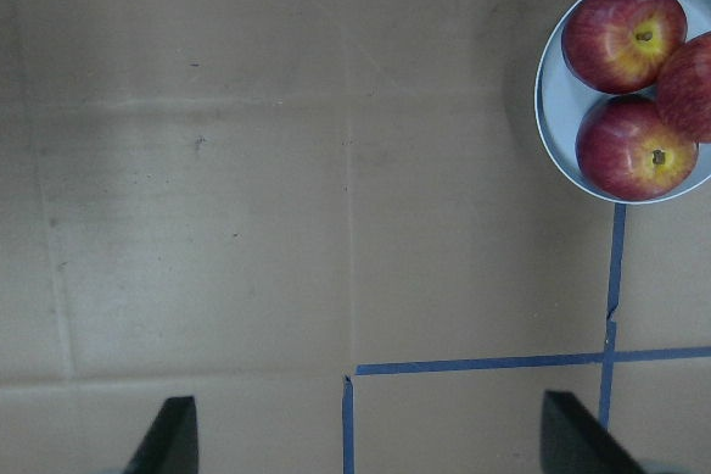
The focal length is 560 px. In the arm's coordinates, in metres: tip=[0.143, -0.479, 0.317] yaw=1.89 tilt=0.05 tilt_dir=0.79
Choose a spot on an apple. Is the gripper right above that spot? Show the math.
Apple: pixel (626, 27)
Going straight down, the gripper lands at: (330, 221)
Offset right in the image ≈ 0.202 m
Offset up in the image ≈ 0.142 m
Image right, in the arm's axes = (cos(yaw), sin(yaw)) = (cos(1.89), sin(1.89)) = (-0.314, 0.949)
Image up, in the arm's axes = (-sin(yaw), cos(yaw)) = (-0.949, -0.314)
Move = offset right × image right + offset up × image up = 0.202 × (-0.314, 0.949) + 0.142 × (-0.949, -0.314) = (-0.198, 0.147) m
New position = tip + move = (0.143, -0.479) + (-0.198, 0.147) = (-0.055, -0.332) m
Length of the move = √((-0.198)² + 0.147²) = 0.247 m
Lined up (within 0.02 m)? 0.247 ≥ 0.02, so no
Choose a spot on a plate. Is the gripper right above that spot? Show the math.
Plate: pixel (563, 96)
Going straight down, the gripper lands at: (330, 221)
Offset right in the image ≈ 0.189 m
Offset up in the image ≈ 0.099 m
Image right, in the arm's axes = (cos(yaw), sin(yaw)) = (cos(1.89), sin(1.89)) = (-0.314, 0.949)
Image up, in the arm's axes = (-sin(yaw), cos(yaw)) = (-0.949, -0.314)
Move = offset right × image right + offset up × image up = 0.189 × (-0.314, 0.949) + 0.099 × (-0.949, -0.314) = (-0.153, 0.148) m
New position = tip + move = (0.143, -0.479) + (-0.153, 0.148) = (-0.010, -0.331) m
Length of the move = √((-0.153)² + 0.148²) = 0.213 m
Lined up (within 0.02 m)? 0.213 ≥ 0.02, so no
